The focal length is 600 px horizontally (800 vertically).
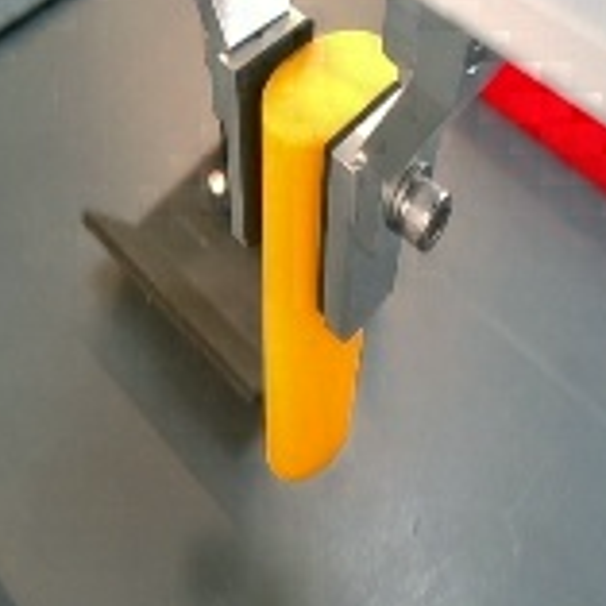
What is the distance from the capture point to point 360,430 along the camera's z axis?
0.30 meters

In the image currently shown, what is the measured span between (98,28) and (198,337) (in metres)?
0.24

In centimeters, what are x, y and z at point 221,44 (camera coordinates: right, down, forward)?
(-1.8, -4.2, 13.3)

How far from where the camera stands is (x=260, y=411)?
302mm

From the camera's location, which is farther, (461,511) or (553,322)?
(553,322)

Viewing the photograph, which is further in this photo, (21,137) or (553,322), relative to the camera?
(21,137)

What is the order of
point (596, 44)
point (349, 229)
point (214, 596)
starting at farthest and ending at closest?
point (214, 596) → point (349, 229) → point (596, 44)

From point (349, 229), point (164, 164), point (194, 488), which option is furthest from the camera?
point (164, 164)

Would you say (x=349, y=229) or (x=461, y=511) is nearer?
(x=349, y=229)

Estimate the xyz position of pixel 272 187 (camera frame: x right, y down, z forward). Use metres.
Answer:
(-0.007, -0.019, 0.134)

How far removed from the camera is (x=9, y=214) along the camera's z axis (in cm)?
35.2

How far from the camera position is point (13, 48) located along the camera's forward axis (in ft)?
1.38

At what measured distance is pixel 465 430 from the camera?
30.3 centimetres

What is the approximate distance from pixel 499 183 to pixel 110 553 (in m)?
0.28

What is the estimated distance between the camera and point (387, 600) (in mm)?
263

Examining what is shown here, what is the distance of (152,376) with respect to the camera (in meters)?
0.31

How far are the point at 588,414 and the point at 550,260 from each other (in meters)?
0.08

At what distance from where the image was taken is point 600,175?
1.233 feet

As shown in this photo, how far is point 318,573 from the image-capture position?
0.27 metres

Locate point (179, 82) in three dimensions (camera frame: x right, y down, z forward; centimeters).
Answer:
(-8.3, -11.0, 40.9)

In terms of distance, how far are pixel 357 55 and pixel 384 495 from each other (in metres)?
0.18

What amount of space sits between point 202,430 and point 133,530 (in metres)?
0.05

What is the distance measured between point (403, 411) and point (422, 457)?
0.02 m
